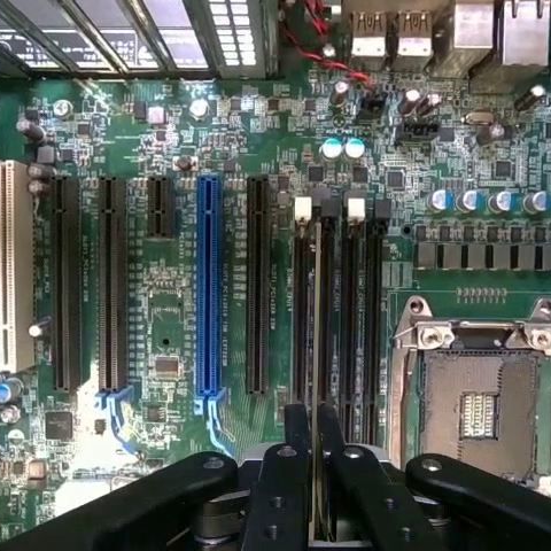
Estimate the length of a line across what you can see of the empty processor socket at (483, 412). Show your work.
Actual span: about 4.9 cm
Edge pixels: (423, 409), (535, 415)
Span in the image = sqrt((535 - 423)^2 + (415 - 409)^2) = 112 px
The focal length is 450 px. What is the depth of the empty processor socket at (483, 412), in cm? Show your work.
Depth = focal length * actual span / span in the image = 450 * 4.9 / 112 = 19.7 cm
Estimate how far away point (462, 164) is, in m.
0.191
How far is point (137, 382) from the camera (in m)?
0.197
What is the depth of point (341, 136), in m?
0.191
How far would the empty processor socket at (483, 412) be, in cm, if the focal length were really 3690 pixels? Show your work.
Depth = focal length * actual span / span in the image = 3690 * 4.9 / 112 = 161.4 cm
